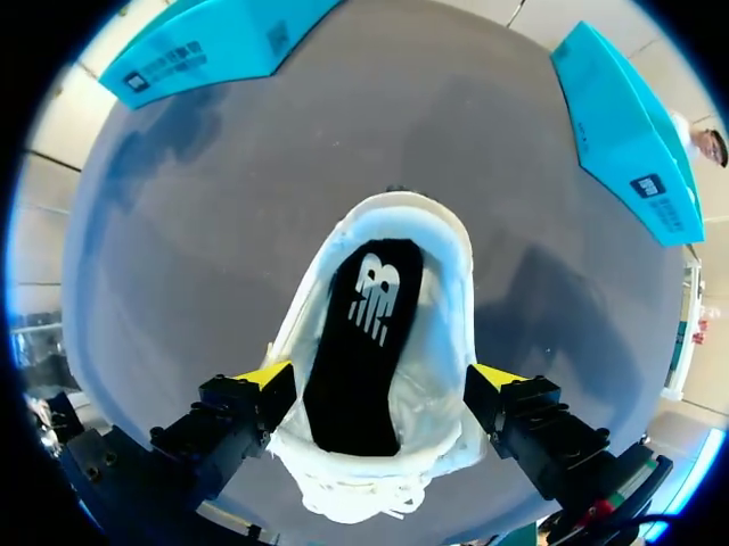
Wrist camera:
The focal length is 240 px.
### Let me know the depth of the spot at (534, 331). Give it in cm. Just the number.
20.5

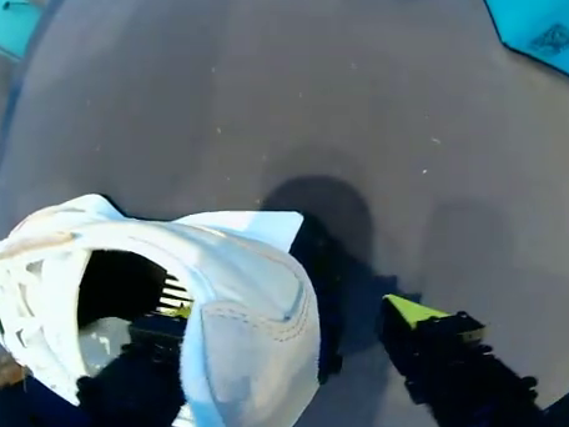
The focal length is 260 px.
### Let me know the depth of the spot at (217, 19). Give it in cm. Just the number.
15.6

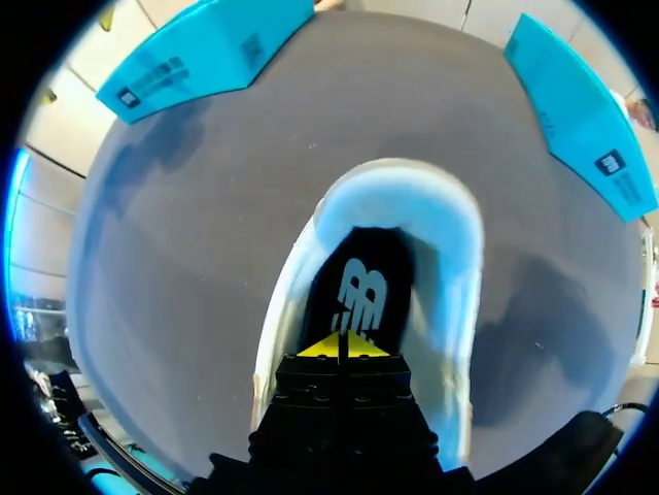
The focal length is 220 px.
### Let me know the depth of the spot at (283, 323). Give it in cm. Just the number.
8.0

